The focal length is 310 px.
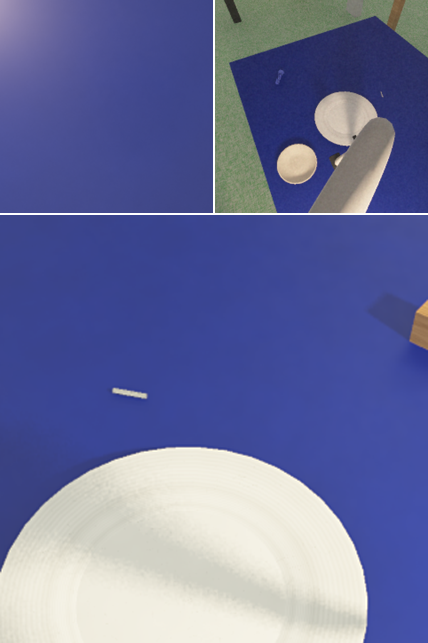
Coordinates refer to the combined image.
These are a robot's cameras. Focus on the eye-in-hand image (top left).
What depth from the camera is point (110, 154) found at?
21.3 centimetres

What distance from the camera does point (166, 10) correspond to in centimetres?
19.2

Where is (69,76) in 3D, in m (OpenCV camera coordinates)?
(-0.023, -0.019, 0.206)

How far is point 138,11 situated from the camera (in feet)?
0.638

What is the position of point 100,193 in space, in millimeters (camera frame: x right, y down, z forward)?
(-4, 61, 219)

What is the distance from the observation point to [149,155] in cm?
21.1

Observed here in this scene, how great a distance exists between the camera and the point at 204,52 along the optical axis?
0.195 meters

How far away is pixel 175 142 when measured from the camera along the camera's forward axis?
0.680 ft

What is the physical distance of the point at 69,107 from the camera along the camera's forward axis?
0.210 metres

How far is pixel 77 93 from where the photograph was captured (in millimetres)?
208

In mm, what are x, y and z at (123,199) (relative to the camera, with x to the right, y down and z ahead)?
(12, 65, 218)

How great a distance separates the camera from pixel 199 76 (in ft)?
0.648
